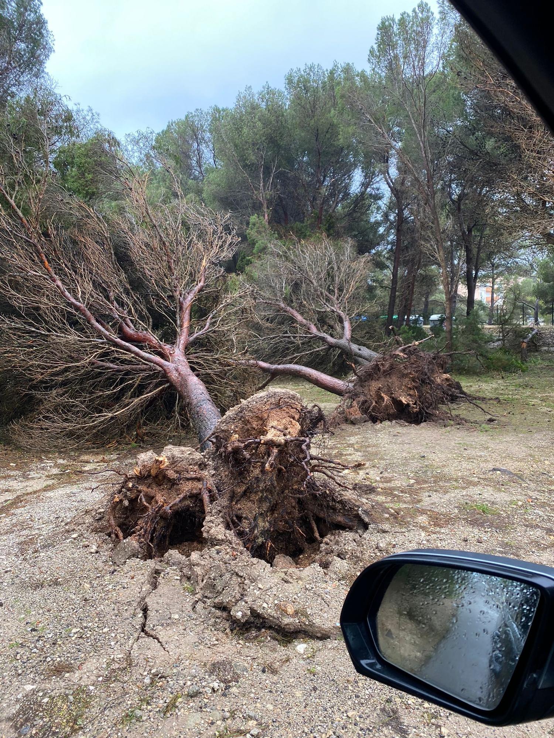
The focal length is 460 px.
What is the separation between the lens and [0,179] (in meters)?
6.68

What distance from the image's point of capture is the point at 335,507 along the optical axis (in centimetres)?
347

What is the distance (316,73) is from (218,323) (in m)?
16.1

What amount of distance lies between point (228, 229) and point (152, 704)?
2051 centimetres

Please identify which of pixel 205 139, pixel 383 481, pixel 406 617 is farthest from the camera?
pixel 205 139

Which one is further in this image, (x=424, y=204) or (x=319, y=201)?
(x=319, y=201)

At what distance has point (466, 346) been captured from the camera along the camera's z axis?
1365cm

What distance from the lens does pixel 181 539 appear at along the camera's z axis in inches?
139

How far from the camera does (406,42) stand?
12.3 metres

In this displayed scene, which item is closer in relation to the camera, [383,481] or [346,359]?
[383,481]

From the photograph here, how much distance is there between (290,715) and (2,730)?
108 cm

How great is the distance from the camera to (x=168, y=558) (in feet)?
9.62

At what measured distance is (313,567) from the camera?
2.77 metres

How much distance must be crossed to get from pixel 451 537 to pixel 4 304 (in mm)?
7503

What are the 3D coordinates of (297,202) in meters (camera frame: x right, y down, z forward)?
(0.97, -7.76, 21.39)

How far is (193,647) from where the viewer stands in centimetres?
218

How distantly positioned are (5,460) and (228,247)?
5149 millimetres

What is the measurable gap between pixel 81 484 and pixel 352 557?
11.1ft

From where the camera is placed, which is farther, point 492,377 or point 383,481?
point 492,377

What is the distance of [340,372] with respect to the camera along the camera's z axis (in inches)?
527

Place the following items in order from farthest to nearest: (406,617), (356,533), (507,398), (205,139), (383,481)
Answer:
1. (205,139)
2. (507,398)
3. (383,481)
4. (356,533)
5. (406,617)

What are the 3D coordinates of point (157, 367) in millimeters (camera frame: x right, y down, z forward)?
(-1744, -24, 6691)

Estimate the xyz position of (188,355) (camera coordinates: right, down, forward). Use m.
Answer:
(-1.43, -0.22, 7.43)
